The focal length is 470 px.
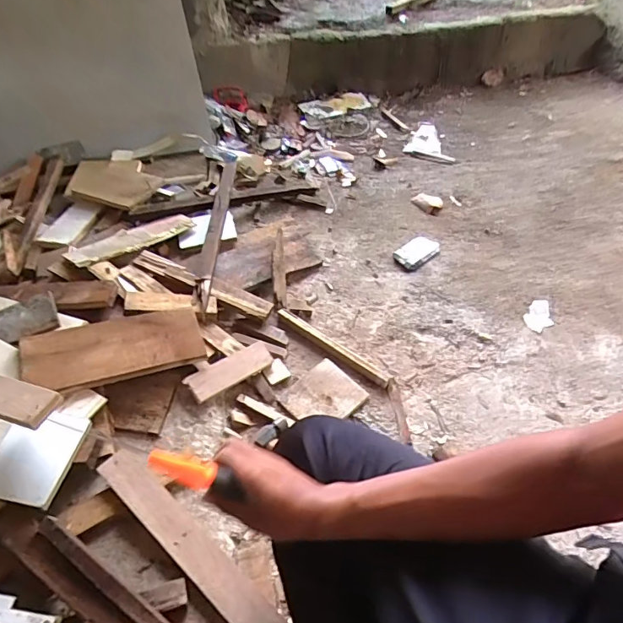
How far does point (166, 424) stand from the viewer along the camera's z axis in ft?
2.626

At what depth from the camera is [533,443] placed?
1.294 ft

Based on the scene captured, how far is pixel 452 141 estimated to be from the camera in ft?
5.117

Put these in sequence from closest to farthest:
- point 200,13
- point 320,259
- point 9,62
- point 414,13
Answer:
point 320,259 < point 9,62 < point 200,13 < point 414,13

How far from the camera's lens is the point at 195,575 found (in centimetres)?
63.0

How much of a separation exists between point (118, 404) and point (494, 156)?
4.383 feet

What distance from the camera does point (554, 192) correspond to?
54.73 inches

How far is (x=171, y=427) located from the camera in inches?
31.42

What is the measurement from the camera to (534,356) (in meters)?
0.963

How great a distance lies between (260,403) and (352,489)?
0.411m

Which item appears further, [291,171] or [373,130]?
[373,130]

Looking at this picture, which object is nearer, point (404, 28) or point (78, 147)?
point (78, 147)

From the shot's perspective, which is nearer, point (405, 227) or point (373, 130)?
point (405, 227)

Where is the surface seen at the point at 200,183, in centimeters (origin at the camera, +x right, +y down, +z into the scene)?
(-30.4, -35.1, 129.1)

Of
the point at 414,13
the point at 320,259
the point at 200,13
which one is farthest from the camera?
the point at 414,13

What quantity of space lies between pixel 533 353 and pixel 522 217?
48.9cm

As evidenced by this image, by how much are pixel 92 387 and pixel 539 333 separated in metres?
0.884

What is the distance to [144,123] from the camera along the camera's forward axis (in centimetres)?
143.0

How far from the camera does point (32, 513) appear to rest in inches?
25.31

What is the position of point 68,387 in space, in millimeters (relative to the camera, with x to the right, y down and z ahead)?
(-392, 123, 764)

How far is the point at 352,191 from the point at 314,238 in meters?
0.249

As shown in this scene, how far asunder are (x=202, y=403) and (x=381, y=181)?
0.892 m

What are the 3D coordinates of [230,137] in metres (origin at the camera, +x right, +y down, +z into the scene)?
(-0.246, -0.533, 1.436)
